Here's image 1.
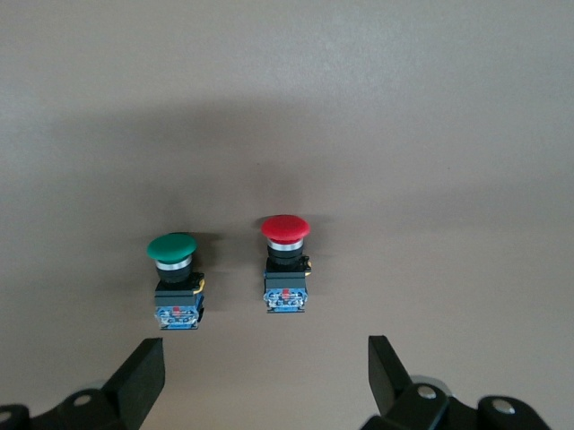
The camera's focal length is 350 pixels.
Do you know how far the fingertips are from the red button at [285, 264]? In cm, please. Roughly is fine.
Around 12 cm to the red button at [285, 264].
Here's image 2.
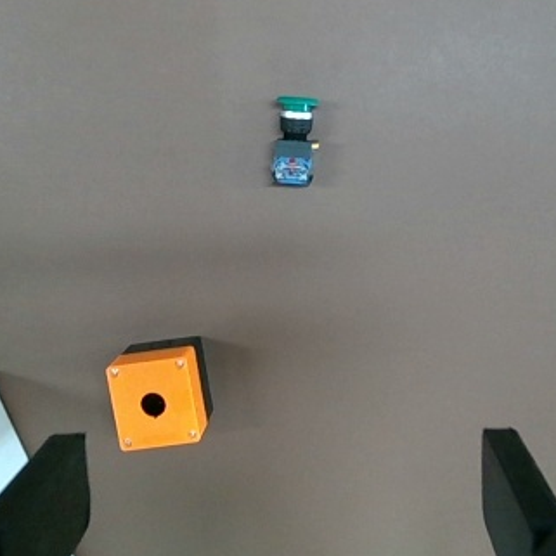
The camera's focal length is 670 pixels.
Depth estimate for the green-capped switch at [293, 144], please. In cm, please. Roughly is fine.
59 cm from the camera.
